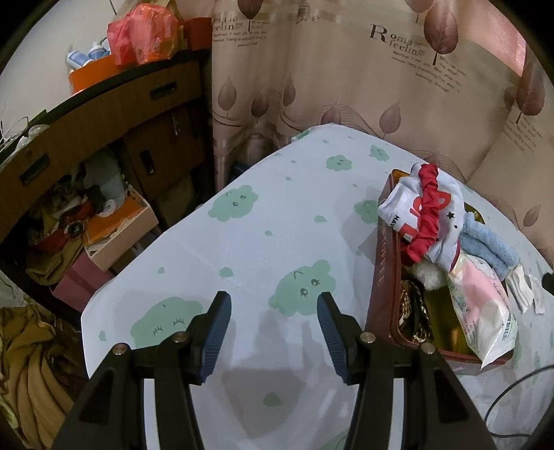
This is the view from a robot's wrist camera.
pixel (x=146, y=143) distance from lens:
0.531 meters
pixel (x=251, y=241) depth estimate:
0.213 meters
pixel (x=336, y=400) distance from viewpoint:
0.118 meters
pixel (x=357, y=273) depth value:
0.193 meters
